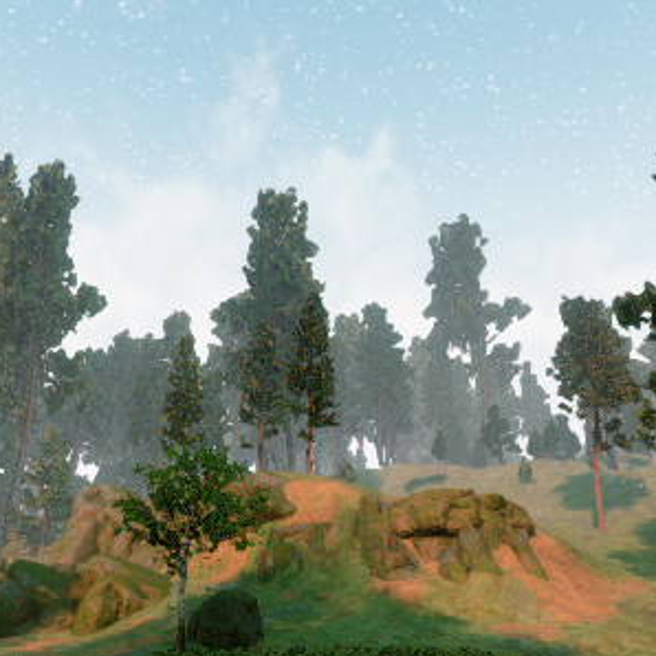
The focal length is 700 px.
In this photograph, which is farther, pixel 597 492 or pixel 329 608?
pixel 597 492

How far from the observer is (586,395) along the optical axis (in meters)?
77.8

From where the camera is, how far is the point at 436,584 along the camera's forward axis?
153 feet

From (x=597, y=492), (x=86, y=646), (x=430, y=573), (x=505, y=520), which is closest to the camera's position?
(x=86, y=646)

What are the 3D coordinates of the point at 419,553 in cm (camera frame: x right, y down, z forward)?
(572, 1525, 5039)

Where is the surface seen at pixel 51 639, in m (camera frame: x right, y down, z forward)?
(-18.36, 20.33, 45.46)

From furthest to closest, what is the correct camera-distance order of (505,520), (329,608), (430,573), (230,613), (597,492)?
(597,492) > (505,520) > (430,573) > (329,608) > (230,613)

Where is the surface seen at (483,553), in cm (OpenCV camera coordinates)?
(955, 1451, 4855)

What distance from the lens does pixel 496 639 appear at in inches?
1522

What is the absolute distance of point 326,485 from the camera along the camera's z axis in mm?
56626

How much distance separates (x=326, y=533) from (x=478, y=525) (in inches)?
413

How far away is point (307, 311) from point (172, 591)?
2708 centimetres

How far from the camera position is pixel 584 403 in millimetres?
76319

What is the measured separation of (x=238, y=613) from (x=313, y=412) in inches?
999

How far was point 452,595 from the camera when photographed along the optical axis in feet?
149

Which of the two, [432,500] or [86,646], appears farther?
[432,500]

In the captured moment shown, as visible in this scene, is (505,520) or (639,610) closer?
(639,610)

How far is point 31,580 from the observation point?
49.5 metres

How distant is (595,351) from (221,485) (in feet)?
174

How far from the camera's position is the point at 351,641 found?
38.1 m

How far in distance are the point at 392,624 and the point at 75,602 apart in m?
23.3

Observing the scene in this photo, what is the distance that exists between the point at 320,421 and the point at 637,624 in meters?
27.3

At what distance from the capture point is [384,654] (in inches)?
1403
